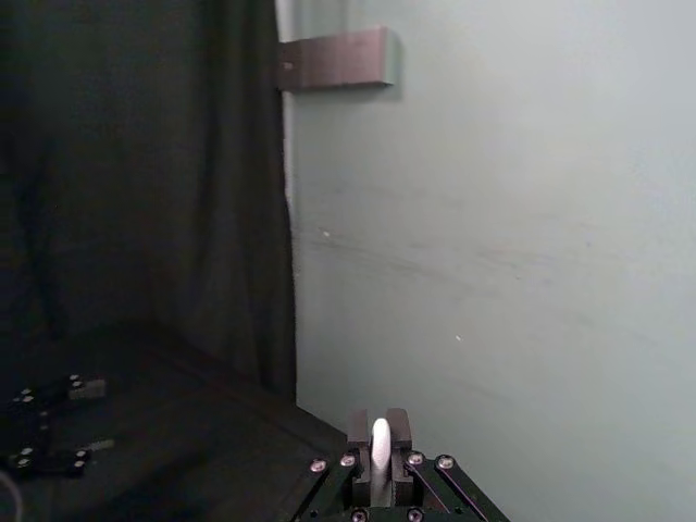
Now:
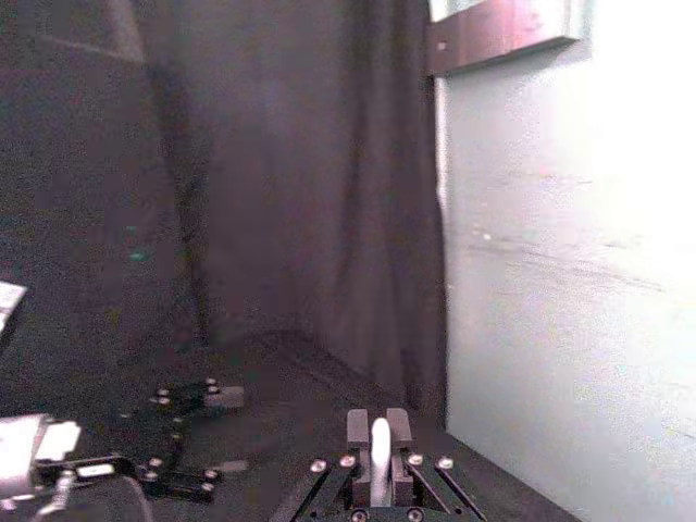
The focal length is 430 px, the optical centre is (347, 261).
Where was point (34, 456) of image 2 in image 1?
out of view
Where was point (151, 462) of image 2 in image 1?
[22, 452]
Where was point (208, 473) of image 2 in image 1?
[78, 453]
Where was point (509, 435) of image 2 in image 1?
[346, 397]
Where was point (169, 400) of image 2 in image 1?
[32, 398]
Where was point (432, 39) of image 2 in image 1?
[280, 58]
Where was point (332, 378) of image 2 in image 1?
[190, 364]
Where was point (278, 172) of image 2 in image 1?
[132, 170]
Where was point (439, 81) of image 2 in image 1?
[286, 95]
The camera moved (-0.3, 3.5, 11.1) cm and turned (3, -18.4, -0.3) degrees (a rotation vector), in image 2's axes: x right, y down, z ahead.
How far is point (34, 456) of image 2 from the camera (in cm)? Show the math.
Same point in image 1: out of view, so can't triangulate
Depth ≈ 31.2 cm
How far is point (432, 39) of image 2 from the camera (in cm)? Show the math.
Same point in image 1: (280, 58)
Lens distortion: small
Corrected for the turn = (280, 58) rotated by (-3, 18.4, 0.3) degrees = (420, 85)
Disparity in y = 85 - 39 = 46 px
Pixels from centre = 85 - 261 = -176 px
Depth = (focal length · move down - pixels from centre · move ahead) / disparity = (430 · 3.5 - (-176) · 11.1) / 46 = (1505 - (-1953.6)) / 46 = 3458.6 / 46 = 75.2 cm
